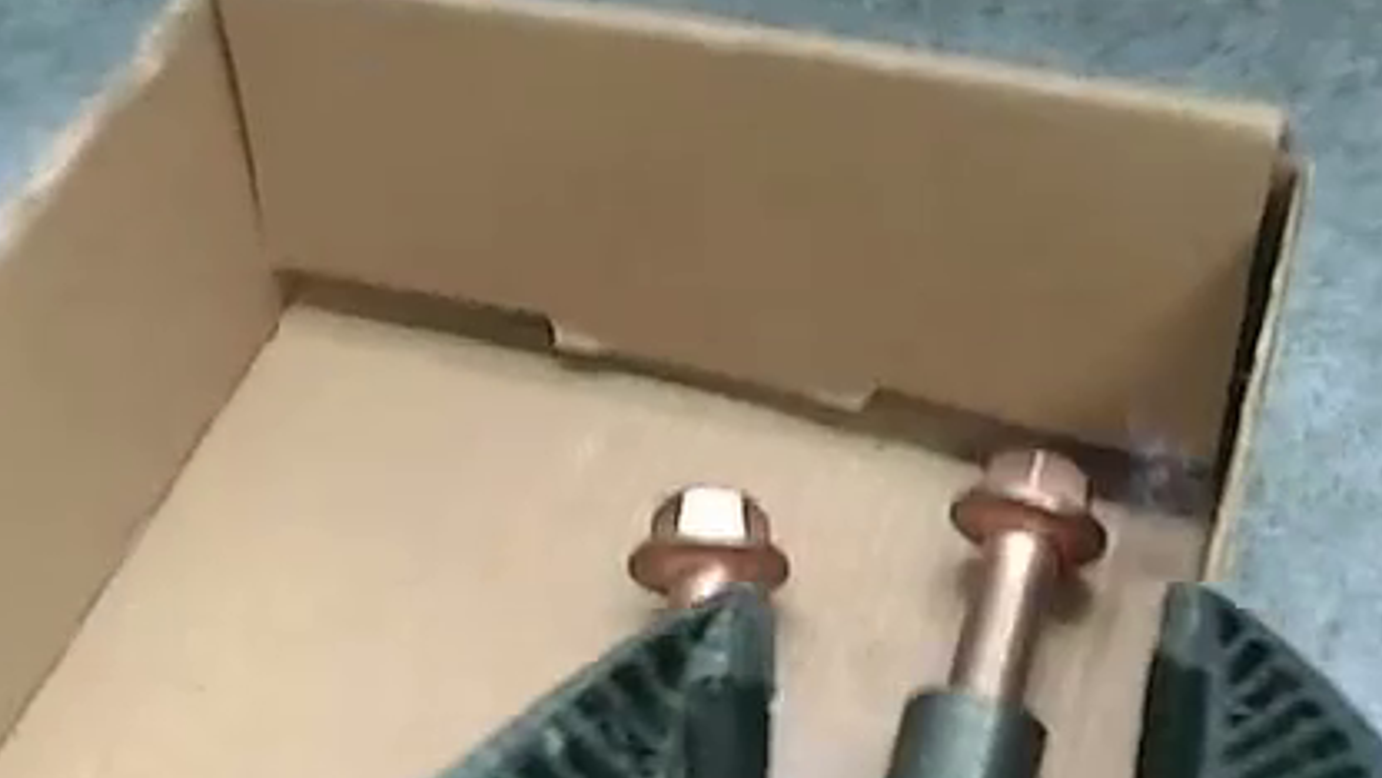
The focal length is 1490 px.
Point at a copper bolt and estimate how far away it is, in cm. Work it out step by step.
Location: (712, 540)
Opposite edges: (630, 561), (768, 528)
Span in the image = sqrt((768 - 630)**2 + (561 - 528)**2) = 142 px
Real span ~ 1.8 cm
Depth = focal length * real span / span in the image = 1490 * 1.8 / 142 = 18.9 cm
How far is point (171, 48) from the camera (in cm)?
20.7
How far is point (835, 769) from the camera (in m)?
0.188
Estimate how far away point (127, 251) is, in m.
0.206
